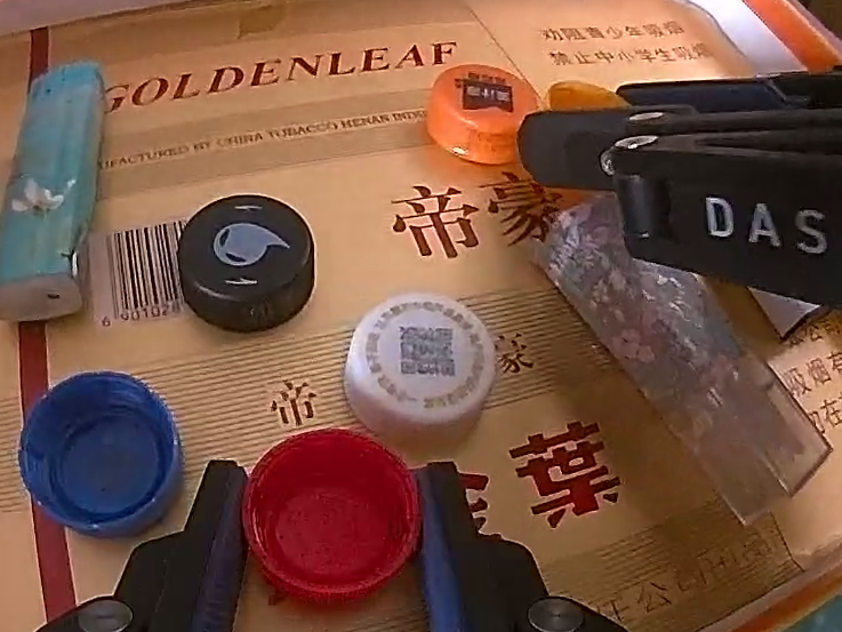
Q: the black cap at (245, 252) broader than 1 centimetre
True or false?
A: true
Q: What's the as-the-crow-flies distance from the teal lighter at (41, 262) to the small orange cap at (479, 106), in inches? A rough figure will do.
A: 4 inches
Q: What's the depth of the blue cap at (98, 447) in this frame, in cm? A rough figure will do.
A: 12 centimetres
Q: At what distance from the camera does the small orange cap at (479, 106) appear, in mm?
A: 177 millimetres
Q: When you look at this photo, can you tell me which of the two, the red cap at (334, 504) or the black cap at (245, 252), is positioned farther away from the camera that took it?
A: the black cap
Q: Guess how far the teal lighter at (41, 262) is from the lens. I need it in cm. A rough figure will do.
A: 14 centimetres
